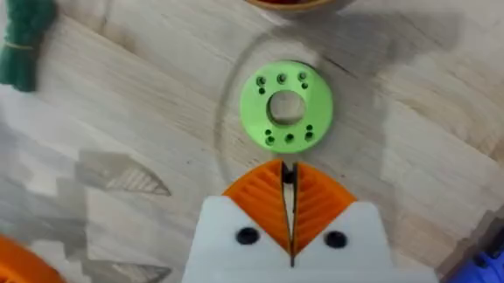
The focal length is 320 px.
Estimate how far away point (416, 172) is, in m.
0.33
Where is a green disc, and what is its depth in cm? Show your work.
Position in the image: (284, 75)
Opposite edges: (241, 106), (332, 106)
Span in pixels = 332 - 241 = 91 px
Physical span: about 8.6 cm
Depth = focal length * physical span / span in pixels = 320 * 8.6 / 91 = 30.2 cm
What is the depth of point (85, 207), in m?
0.36
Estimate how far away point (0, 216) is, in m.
0.37
